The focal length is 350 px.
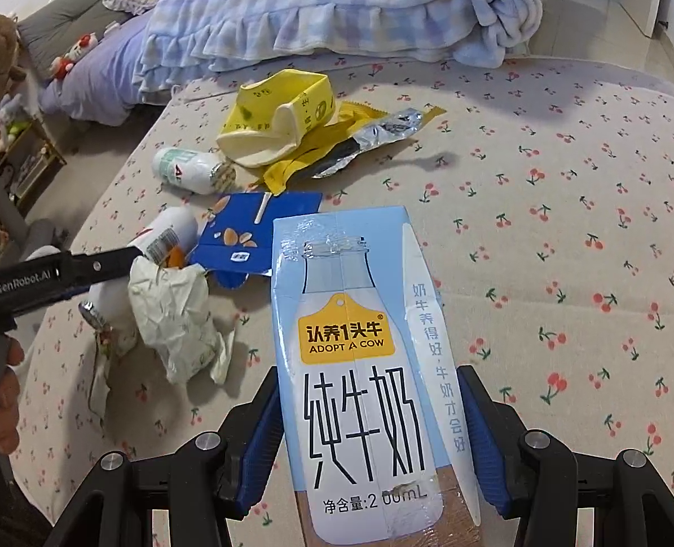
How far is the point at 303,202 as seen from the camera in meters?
0.24

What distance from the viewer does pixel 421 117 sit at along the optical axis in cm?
22.5

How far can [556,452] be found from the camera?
0.06 metres

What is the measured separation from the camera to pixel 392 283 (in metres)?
0.11

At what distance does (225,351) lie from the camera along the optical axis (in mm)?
206

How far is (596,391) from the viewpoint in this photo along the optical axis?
14.5cm

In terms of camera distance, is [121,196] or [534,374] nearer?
[534,374]

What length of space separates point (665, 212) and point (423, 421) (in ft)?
0.88

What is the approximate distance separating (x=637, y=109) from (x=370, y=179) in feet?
1.02

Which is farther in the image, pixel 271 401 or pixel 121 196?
pixel 121 196

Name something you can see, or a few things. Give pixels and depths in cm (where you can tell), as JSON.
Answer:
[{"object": "cherry-print table", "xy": [597, 239], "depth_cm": 18.7}, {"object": "blue milk carton", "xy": [365, 385], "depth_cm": 8.9}, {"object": "purple cover", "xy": [89, 70]}, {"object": "yellow wrapper", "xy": [360, 137], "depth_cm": 24.8}]

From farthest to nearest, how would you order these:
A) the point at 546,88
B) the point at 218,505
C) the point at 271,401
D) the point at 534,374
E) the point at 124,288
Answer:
the point at 546,88 > the point at 124,288 > the point at 534,374 > the point at 271,401 > the point at 218,505

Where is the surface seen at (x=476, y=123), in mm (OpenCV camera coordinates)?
(118, -132, 265)

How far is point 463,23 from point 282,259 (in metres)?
0.29

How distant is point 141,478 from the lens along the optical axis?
0.06m

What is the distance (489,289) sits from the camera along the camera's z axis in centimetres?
19.3

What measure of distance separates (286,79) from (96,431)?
31.4 cm

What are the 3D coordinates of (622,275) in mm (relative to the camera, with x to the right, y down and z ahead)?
(184, 0, 170)
